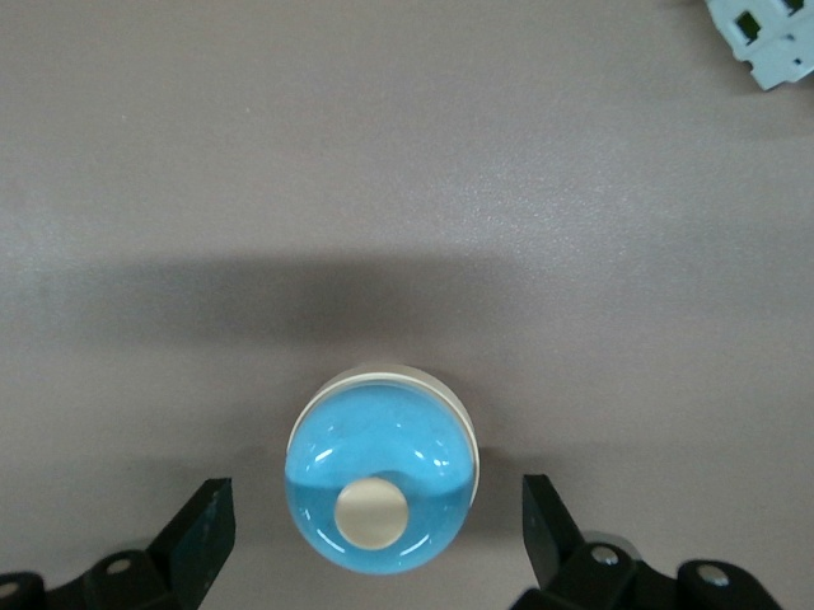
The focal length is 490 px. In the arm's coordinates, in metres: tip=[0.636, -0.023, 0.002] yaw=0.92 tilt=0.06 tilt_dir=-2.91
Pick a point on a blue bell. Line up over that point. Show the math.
Blue bell: at (380, 473)
Spot straight below the gripper: (377, 486)
Gap right in the picture ≈ 0.004 m
Gap up in the picture ≈ 0.017 m
Picture right, in the arm's axes = (cos(yaw), sin(yaw)) = (cos(0.92), sin(0.92)) = (0.606, 0.796)
Picture up, in the arm's axes = (-sin(yaw), cos(yaw)) = (-0.796, 0.606)
Move = gap right * picture right + gap up * picture up = 0.004 * (0.606, 0.796) + 0.017 * (-0.796, 0.606) = (-0.011, 0.013) m
New position = tip + move = (0.636, -0.023) + (-0.011, 0.013) = (0.625, -0.010) m
Distance to move = sqrt((-0.011)^2 + 0.013^2) = 0.017 m
Lined up before moving (within 0.02 m)? 0.017 < 0.02, so yes
